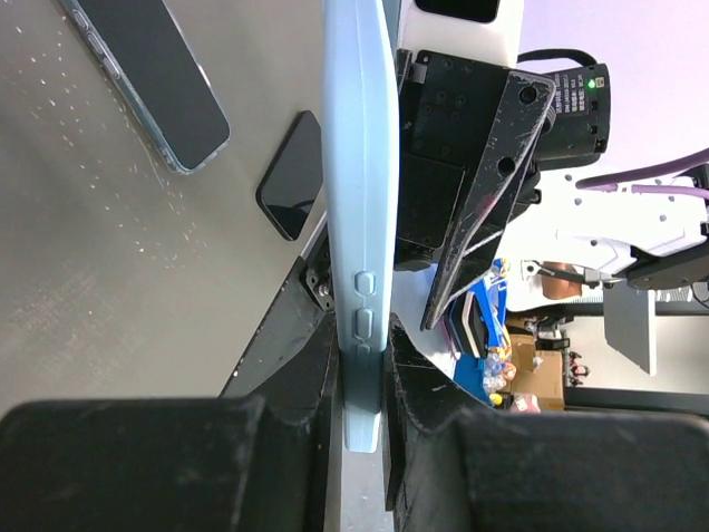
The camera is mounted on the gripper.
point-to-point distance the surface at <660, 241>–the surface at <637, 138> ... 362 mm
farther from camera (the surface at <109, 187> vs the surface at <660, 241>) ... The surface at <660, 241>
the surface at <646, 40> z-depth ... 608 mm
